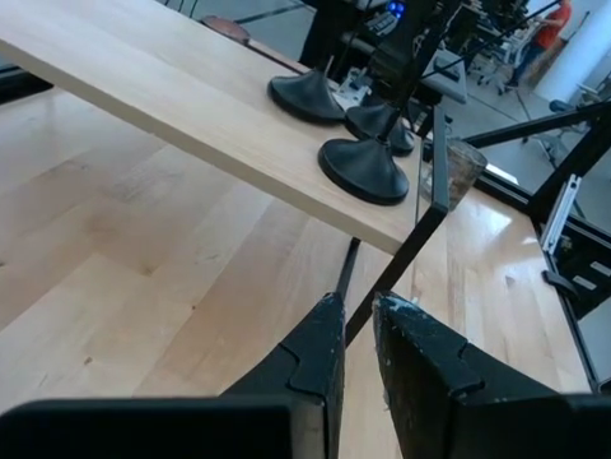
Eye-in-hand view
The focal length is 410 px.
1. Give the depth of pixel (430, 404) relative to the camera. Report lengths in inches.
Around 2.6 in.
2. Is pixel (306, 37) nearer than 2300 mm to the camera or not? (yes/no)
Yes.
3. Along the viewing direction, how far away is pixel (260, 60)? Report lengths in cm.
Around 39.1 cm.
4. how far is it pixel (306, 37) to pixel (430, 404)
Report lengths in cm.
Around 113.4 cm.
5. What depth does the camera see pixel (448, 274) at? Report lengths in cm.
Around 51.3 cm.
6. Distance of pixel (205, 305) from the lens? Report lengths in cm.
Around 33.8 cm.
